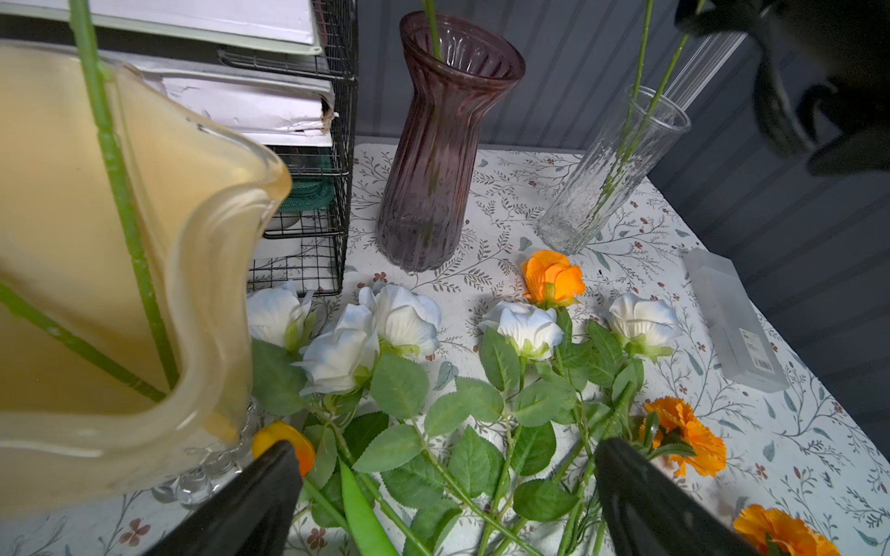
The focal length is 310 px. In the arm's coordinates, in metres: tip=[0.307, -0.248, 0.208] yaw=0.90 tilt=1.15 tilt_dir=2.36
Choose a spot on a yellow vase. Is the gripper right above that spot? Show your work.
Yellow vase: pixel (91, 441)
Spot straight below the gripper: (386, 503)
Gap right in the picture ≈ -0.074 m
Gap up in the picture ≈ -0.006 m (as if seen from straight overhead; perspective puts the point's pixel above the landing spot)
Picture right, in the arm's axes = (cos(yaw), sin(yaw)) = (cos(0.90), sin(0.90)) = (0.622, 0.783)
Picture up, in the arm's axes = (-sin(yaw), cos(yaw)) = (-0.783, 0.622)
Move = gap right × picture right + gap up × picture up = -0.074 × (0.622, 0.783) + (-0.006) × (-0.783, 0.622) = (-0.041, -0.062) m
New position = tip + move = (0.307, -0.248) + (-0.041, -0.062) = (0.266, -0.310) m
Length of the move = √((-0.041)² + (-0.062)²) = 0.074 m
Lined up (within 0.02 m)? 0.074 ≥ 0.02, so no
